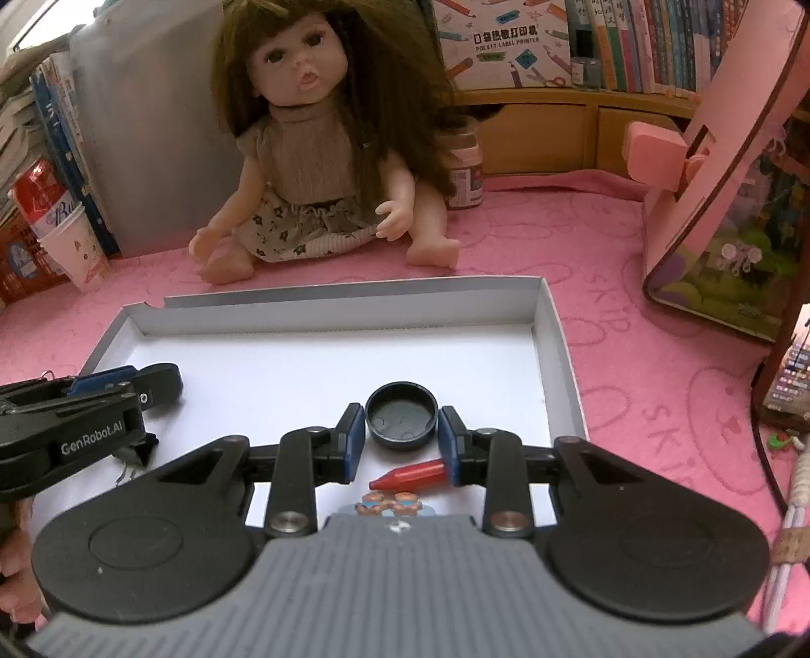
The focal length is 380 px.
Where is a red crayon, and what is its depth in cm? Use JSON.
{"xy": [410, 474], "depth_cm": 15.0}
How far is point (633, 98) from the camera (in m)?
0.260
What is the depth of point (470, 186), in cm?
29.5
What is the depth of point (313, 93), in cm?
21.6
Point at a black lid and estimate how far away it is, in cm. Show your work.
Location: (401, 423)
Opposite edges: (401, 381), (401, 451)
Size in pixels = 451 - 381 = 70 px
Real size: about 3.1 cm
Depth = focal length * real size / size in pixels = 380 * 3.1 / 70 = 16.8 cm
